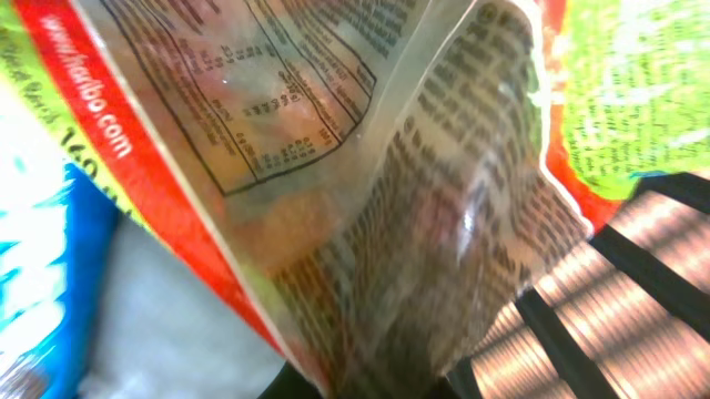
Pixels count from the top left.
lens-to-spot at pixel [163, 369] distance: 19.3cm
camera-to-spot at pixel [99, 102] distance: 7.5cm
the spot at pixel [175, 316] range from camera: 18.3cm
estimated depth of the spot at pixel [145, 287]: 17.8cm
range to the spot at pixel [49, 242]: 13.4cm
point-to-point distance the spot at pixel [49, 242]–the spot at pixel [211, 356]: 9.5cm
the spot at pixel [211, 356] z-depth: 19.0cm
